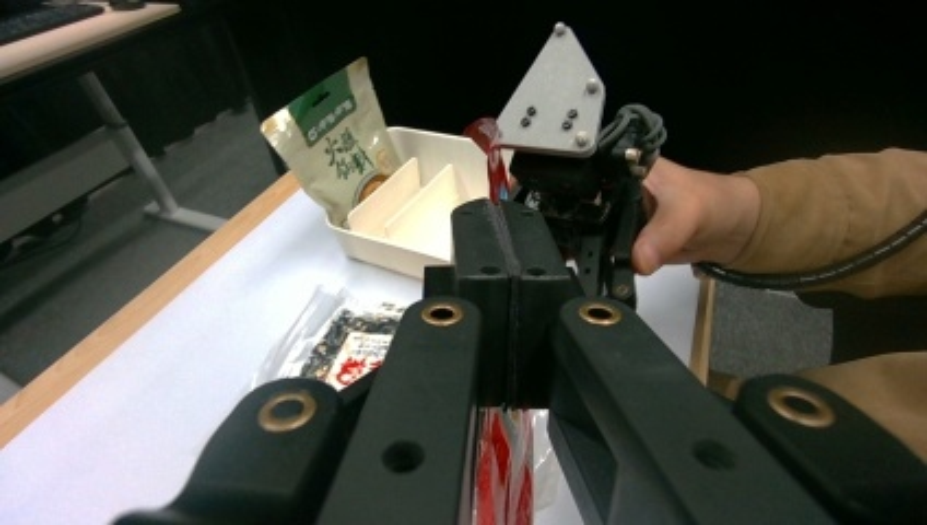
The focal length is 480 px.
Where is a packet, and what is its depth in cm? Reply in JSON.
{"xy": [326, 136], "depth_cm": 47.1}
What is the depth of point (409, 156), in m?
0.56
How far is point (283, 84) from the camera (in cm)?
145.8
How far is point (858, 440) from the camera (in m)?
0.05
